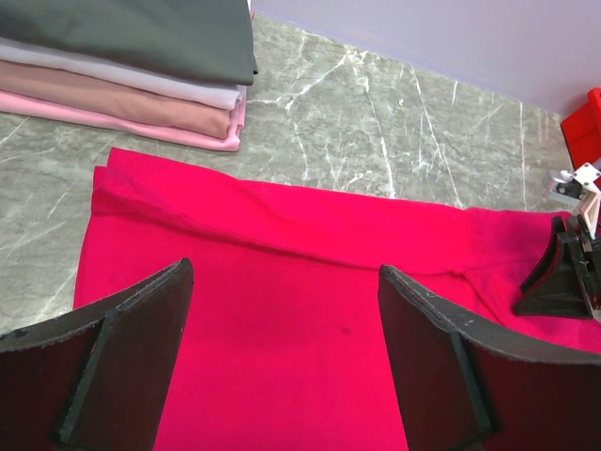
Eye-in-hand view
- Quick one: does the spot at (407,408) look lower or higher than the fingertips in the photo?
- lower
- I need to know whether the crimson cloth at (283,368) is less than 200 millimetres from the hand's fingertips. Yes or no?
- no
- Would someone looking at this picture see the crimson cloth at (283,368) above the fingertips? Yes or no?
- no
